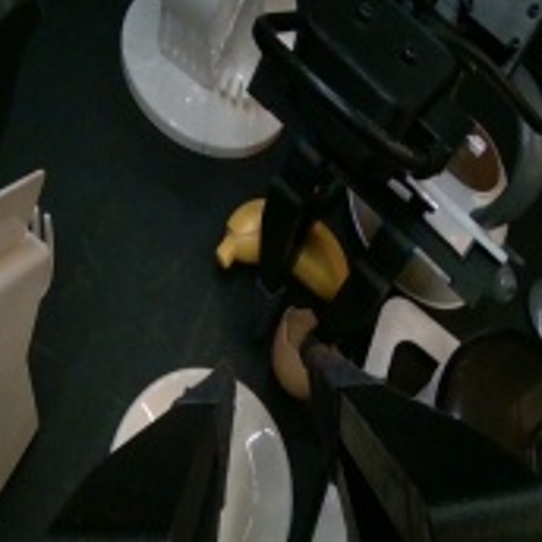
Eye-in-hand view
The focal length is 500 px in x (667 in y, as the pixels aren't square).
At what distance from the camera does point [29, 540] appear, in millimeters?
About 223 millimeters.
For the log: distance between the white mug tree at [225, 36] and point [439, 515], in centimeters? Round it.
About 29 centimeters, straight-line.
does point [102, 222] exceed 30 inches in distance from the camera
No
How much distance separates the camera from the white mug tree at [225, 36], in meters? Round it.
Its depth is about 0.32 meters.
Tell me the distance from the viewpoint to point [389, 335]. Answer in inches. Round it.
The depth is 12 inches.
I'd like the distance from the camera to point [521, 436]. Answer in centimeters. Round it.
21 centimeters from the camera.
